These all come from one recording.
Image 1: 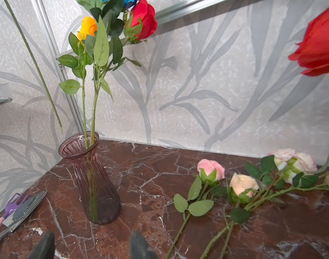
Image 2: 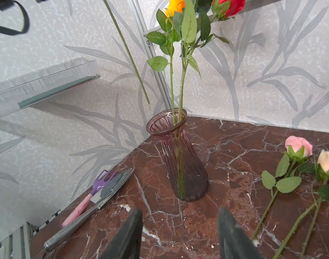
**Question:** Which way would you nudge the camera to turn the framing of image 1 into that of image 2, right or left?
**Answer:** Left

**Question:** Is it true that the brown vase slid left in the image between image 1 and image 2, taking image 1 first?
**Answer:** No

